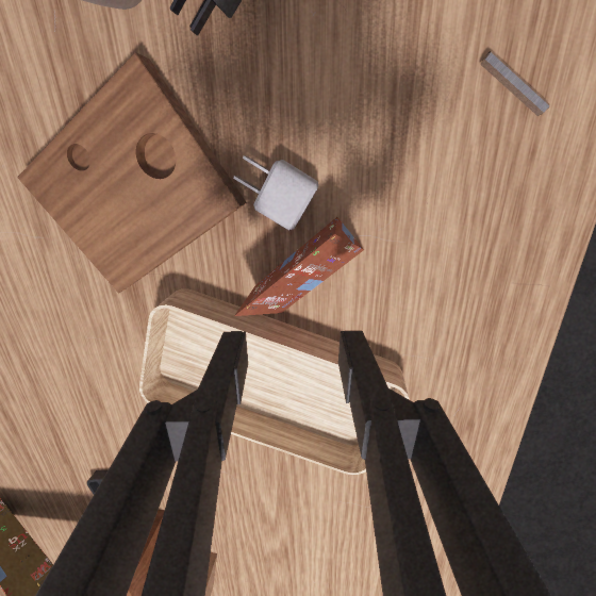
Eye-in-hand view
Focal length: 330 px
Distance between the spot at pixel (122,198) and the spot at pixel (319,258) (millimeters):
132 millimetres
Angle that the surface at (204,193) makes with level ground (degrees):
0 degrees
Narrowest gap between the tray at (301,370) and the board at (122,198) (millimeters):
22 millimetres
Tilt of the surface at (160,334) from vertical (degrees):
1 degree
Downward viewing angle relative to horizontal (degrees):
65 degrees
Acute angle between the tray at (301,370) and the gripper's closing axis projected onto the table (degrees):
18 degrees
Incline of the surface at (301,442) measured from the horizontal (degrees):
90 degrees
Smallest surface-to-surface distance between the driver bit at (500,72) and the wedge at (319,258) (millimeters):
103 millimetres
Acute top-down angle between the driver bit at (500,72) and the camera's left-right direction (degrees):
35 degrees
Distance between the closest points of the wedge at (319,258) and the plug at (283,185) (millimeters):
13 millimetres
